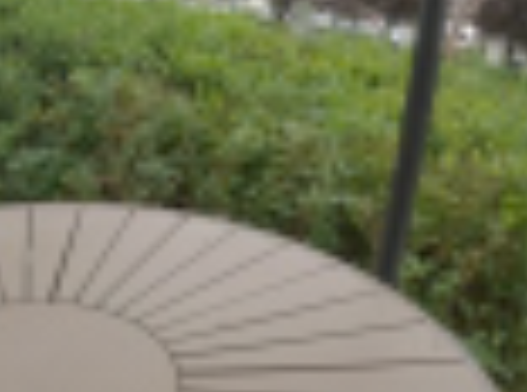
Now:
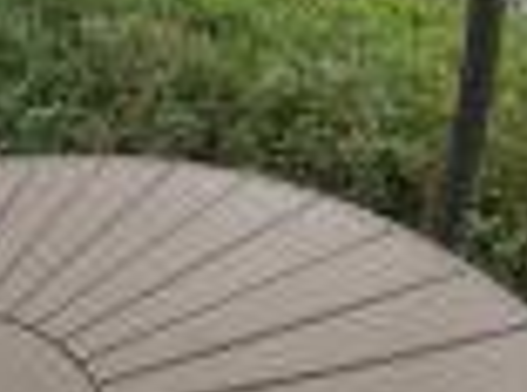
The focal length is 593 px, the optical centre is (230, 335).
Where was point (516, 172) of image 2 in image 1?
[454, 222]
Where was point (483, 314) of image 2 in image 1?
[395, 315]
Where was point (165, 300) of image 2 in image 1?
[197, 301]
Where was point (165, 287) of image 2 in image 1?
[196, 294]
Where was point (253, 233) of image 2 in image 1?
[247, 263]
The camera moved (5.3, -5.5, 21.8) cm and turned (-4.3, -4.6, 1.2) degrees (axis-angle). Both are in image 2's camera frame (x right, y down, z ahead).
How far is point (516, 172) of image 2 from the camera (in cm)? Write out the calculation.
Same point in image 1: (454, 222)
Lens distortion: too large to triangulate
Estimated depth ≈ 139.2 cm
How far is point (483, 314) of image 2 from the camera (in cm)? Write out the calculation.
Same point in image 1: (395, 315)
Lens distortion: too large to triangulate
Estimated depth ≈ 36.4 cm
